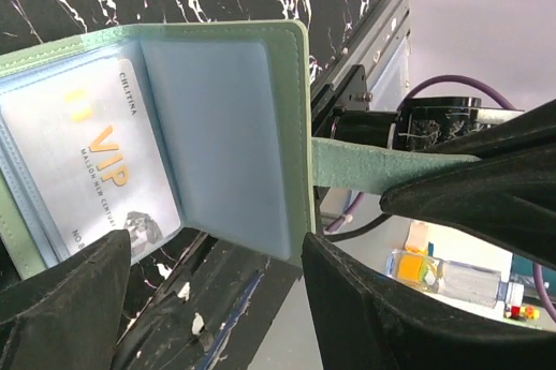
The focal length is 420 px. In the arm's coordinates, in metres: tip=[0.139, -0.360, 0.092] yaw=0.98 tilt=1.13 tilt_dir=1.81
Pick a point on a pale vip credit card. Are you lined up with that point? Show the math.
Pale vip credit card: at (79, 126)
Going straight down, the gripper lands at: (103, 220)
Offset right in the image ≈ -0.011 m
Offset up in the image ≈ 0.041 m
Image right, in the arm's axes = (cos(yaw), sin(yaw)) = (cos(0.98), sin(0.98)) = (0.557, 0.830)
Image up, in the arm's axes = (-sin(yaw), cos(yaw)) = (-0.830, 0.557)
Move = offset right × image right + offset up × image up = -0.011 × (0.557, 0.830) + 0.041 × (-0.830, 0.557) = (-0.040, 0.014) m
Target = tip + move = (0.139, -0.360) + (-0.040, 0.014) = (0.099, -0.346) m
Distance to move = √((-0.040)² + 0.014²) = 0.042 m
Lined up (within 0.02 m)? 0.042 ≥ 0.02, so no
